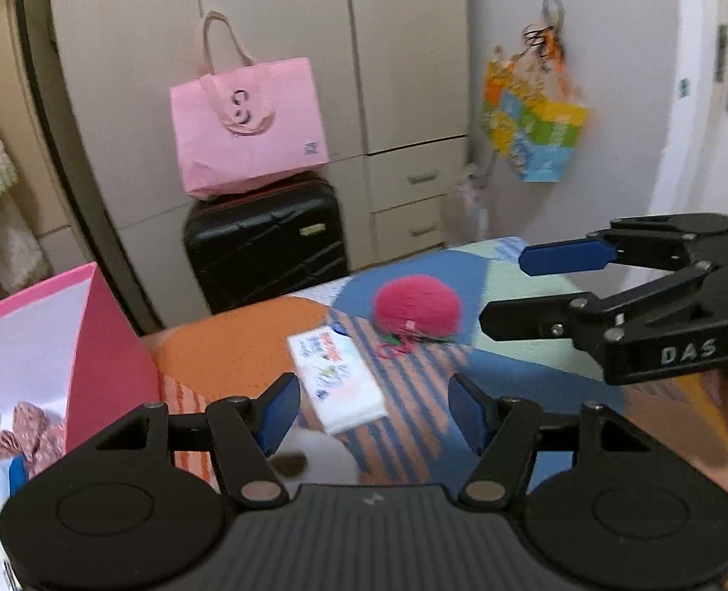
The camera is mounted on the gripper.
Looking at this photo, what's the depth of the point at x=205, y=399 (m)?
about 0.255 m
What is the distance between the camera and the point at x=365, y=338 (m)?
about 0.292 m
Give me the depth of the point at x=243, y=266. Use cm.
about 78.7 cm
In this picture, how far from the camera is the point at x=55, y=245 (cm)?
about 85.5 cm
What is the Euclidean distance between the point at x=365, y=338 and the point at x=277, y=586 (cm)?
about 25.5 cm
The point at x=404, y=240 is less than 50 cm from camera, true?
no
